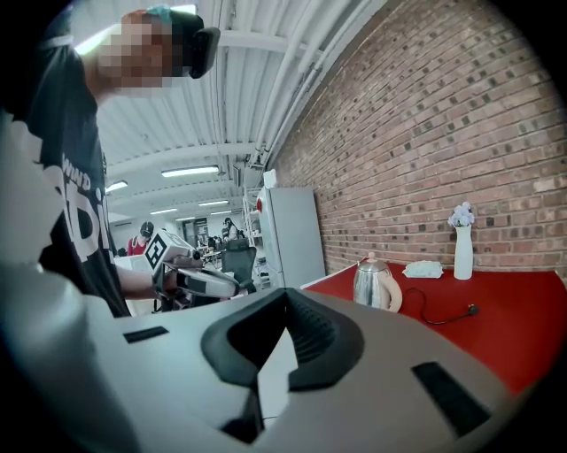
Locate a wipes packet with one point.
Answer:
(425, 268)

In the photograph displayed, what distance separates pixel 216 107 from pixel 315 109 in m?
1.314

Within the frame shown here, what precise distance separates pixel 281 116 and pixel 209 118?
1.142 meters

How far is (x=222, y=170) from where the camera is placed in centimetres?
323.4

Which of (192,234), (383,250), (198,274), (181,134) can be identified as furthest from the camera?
(192,234)

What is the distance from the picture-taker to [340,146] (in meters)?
1.045

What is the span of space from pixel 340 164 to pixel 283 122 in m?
1.145

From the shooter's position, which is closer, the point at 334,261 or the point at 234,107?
the point at 334,261

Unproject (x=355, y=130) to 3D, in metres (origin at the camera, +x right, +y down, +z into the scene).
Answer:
(0.562, -0.725, 0.860)

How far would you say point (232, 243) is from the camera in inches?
69.24

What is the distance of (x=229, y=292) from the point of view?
0.612ft

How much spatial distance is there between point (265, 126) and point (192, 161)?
6.961 ft

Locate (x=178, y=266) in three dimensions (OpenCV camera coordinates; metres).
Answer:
(-0.185, 0.078, 0.190)

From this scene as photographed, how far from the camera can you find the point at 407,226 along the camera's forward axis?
0.640 m

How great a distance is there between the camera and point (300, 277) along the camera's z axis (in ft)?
4.382

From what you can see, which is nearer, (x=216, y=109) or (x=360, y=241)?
(x=360, y=241)

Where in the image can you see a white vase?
(462,241)

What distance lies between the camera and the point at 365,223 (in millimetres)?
953

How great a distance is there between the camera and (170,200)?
350.6cm
